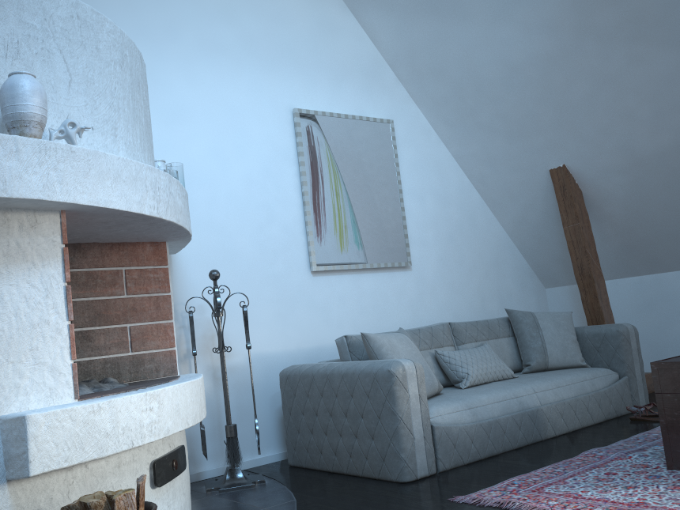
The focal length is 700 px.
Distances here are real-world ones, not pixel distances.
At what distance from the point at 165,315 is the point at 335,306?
1.66 m

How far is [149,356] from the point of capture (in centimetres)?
355

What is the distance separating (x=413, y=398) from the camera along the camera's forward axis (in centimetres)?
363

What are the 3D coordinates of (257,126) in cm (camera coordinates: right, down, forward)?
(-57, -89, 486)

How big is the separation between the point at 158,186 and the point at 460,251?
3443 millimetres

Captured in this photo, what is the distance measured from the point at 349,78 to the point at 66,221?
315 centimetres

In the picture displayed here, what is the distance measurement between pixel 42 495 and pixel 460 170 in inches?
179

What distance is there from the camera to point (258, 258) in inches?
185

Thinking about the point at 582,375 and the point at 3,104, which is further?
the point at 582,375

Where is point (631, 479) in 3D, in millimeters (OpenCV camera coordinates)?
(1292, 996, 3138)

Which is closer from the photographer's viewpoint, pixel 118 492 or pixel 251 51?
pixel 118 492

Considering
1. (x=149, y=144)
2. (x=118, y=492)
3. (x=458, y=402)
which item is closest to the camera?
(x=118, y=492)

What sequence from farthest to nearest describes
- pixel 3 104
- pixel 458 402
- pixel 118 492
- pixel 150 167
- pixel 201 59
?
pixel 201 59
pixel 458 402
pixel 150 167
pixel 3 104
pixel 118 492

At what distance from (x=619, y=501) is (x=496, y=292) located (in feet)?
11.2

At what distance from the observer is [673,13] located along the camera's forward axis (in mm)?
4301

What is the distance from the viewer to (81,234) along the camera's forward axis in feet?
10.5

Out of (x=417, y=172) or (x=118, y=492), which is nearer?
(x=118, y=492)

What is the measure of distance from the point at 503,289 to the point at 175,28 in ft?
11.5

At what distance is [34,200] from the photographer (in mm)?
2412

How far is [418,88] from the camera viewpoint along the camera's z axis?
5.76 meters

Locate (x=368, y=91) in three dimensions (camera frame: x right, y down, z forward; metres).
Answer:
(0.23, -1.30, 5.58)

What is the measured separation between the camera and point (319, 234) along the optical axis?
16.4 ft

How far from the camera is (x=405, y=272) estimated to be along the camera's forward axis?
552 cm
